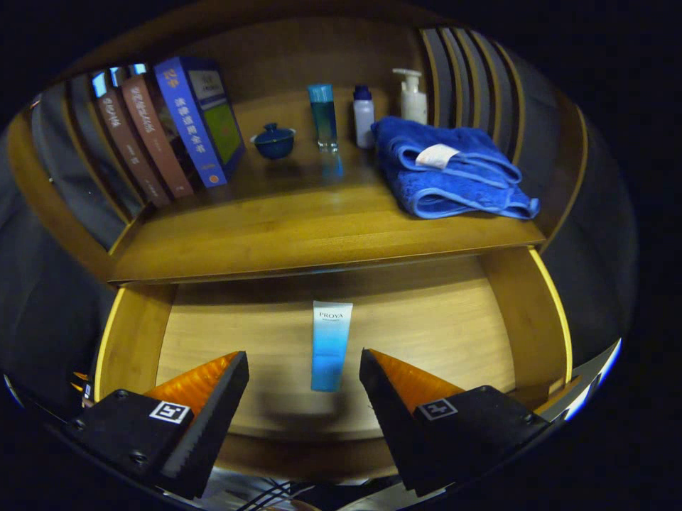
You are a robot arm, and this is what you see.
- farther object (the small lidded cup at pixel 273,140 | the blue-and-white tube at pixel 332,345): small lidded cup
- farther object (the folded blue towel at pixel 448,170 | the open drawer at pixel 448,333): open drawer
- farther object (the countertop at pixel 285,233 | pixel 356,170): pixel 356,170
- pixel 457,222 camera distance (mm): 225
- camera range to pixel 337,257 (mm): 199
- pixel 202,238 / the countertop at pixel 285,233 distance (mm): 97
